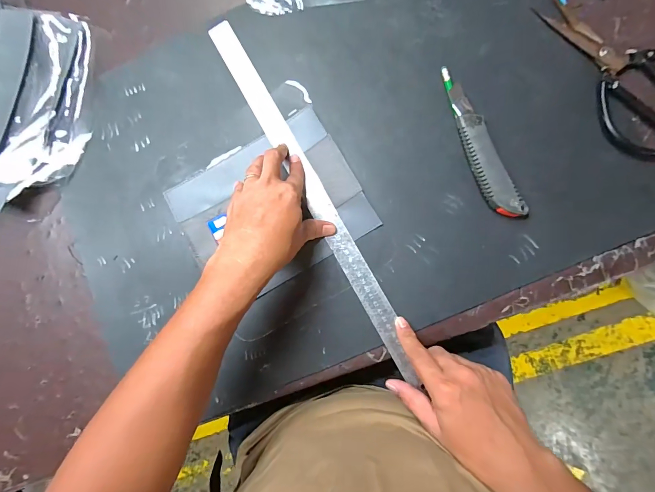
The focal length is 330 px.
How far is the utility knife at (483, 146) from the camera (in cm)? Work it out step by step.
Opposite edges: (441, 68), (515, 217)
Real span parallel to the image plane ≈ 19.1 cm
Apparent span = √((515 − 441)² + (217 − 68)²) = 166 px
Depth = focal length × real span ÷ apparent span = 330 × 19.1 ÷ 166 = 38.0 cm
